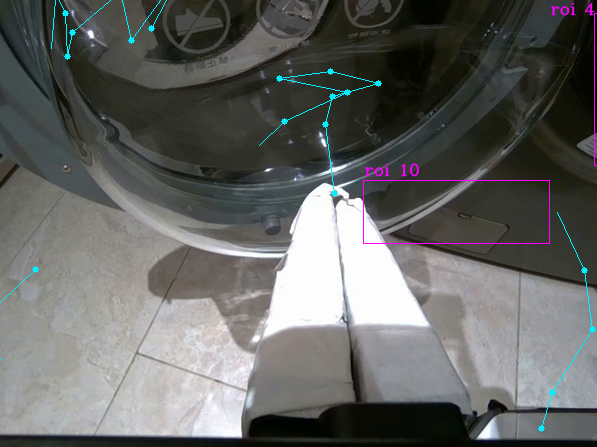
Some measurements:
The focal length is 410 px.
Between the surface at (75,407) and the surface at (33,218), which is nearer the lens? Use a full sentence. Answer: Weighing the surface at (33,218) against the surface at (75,407) for camera distance, the nearer is the surface at (75,407).
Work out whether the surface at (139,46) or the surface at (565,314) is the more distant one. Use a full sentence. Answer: Of the pair the surface at (139,46) and the surface at (565,314), the one farther out is the surface at (565,314).
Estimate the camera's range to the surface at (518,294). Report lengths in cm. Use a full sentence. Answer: The camera depth at the surface at (518,294) is 77.9 cm.
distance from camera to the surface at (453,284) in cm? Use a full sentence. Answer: The surface at (453,284) is at a depth of 79.1 cm.
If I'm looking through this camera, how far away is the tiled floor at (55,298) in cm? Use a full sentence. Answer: The tiled floor at (55,298) appears at a camera distance of 77.0 cm.
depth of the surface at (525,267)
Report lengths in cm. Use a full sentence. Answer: The camera's distance to the surface at (525,267) comes out to 77.9 cm.
